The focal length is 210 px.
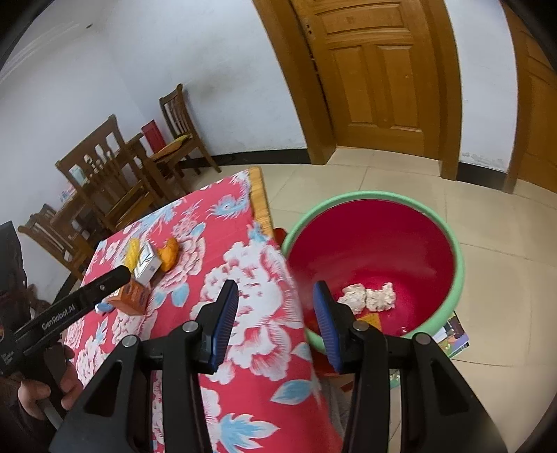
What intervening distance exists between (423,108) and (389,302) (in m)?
1.211

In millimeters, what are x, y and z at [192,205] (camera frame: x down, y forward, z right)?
(-55, 432, -179)

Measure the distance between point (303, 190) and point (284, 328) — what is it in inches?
45.85

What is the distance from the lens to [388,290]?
1.285 feet

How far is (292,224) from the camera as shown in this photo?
3.684ft

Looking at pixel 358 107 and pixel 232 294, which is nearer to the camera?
pixel 232 294

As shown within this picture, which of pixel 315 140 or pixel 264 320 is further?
pixel 315 140

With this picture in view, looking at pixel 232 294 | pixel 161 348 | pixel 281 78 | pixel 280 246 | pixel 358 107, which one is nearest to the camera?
pixel 161 348

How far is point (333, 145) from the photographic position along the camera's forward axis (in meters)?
1.462

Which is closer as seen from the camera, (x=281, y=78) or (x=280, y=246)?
(x=280, y=246)

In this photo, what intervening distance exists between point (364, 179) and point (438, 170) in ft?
1.687

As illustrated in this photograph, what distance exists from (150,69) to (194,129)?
927mm

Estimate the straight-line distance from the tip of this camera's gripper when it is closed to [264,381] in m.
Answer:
0.104

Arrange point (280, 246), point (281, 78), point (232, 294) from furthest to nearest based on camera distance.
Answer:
point (281, 78) > point (280, 246) > point (232, 294)

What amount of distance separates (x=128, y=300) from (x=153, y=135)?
2.312 meters

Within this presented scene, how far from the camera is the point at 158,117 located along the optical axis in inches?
73.59

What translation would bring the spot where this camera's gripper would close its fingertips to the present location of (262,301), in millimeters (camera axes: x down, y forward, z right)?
(39, 92, -16)

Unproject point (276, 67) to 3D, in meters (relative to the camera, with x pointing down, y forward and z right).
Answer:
(-0.975, 1.005, 0.003)

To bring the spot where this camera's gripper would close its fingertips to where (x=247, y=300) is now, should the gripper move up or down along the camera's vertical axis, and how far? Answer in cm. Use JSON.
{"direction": "down", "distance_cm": 4.0}

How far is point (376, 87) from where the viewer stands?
0.998 metres

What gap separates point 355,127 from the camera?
1295mm

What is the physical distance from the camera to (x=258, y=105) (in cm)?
129.8

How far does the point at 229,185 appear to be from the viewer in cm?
43.1

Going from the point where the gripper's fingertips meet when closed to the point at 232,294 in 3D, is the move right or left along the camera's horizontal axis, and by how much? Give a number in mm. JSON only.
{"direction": "left", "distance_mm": 24}

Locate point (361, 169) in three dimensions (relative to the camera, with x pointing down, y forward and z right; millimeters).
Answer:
(-388, 1241, 538)

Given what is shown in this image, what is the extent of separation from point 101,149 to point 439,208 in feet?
5.857

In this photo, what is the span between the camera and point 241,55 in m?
1.020
